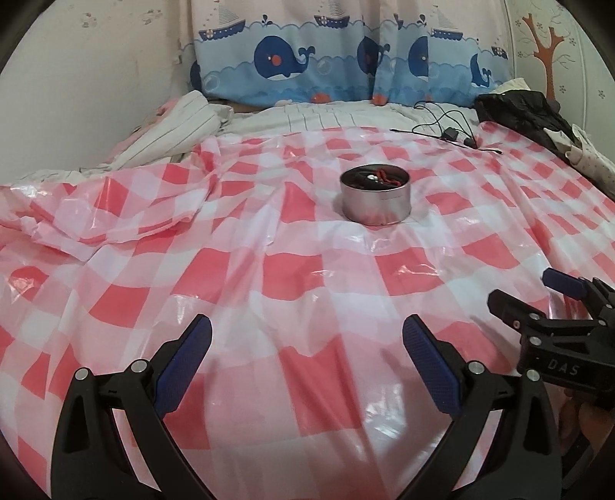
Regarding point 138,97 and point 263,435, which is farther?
point 138,97

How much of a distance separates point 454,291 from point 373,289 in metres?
0.078

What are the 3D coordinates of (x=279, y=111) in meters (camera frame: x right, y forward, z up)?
(-0.106, 0.830, 0.557)

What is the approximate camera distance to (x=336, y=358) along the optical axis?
0.442 feet

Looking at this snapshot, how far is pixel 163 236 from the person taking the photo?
278 mm

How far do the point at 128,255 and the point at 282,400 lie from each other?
0.275 m

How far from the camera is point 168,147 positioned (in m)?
0.554

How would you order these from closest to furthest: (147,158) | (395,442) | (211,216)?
(395,442), (211,216), (147,158)

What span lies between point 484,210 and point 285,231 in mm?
271

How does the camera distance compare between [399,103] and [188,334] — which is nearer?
[188,334]

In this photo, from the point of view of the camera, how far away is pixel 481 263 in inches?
7.96

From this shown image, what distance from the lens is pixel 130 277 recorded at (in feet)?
0.745

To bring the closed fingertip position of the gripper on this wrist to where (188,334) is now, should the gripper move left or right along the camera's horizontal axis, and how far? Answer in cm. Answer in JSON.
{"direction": "left", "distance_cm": 5.1}

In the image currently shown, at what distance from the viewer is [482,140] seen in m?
0.586

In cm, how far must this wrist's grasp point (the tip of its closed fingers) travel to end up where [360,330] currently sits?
5.0

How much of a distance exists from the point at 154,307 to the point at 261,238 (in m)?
0.133

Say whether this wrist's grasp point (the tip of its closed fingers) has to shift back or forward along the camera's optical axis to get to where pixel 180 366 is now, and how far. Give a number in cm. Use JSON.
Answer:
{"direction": "back", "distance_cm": 5.4}

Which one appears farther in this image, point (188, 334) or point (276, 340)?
point (276, 340)

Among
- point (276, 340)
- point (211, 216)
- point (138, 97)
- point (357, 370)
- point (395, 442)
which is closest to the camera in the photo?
point (395, 442)

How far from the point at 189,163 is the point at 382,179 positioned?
1.396 feet

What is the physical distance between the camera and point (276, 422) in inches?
4.13

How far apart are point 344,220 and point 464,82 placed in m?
1.149

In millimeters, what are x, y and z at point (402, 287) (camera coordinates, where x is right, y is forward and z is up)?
(86, 198, -33)

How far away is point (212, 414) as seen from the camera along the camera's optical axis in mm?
109

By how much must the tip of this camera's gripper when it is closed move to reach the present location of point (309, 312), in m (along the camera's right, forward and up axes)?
(0.003, 0.044, -0.011)

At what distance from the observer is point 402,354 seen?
0.445ft

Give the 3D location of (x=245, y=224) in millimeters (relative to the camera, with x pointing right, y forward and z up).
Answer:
(-62, 237, 28)
